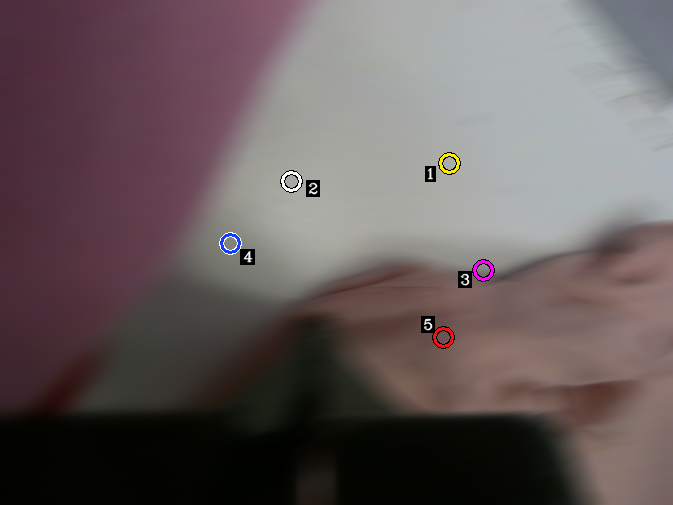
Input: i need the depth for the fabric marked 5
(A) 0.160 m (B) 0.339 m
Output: A
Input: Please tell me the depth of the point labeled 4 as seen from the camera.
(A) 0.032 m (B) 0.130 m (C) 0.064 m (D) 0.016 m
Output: B
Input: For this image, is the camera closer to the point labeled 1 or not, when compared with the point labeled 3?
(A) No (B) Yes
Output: B
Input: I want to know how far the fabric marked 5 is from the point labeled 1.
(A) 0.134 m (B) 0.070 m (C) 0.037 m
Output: B
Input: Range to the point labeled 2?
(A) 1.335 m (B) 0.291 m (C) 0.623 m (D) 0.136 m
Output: D
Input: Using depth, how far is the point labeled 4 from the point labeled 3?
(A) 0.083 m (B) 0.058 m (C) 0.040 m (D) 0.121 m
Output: D
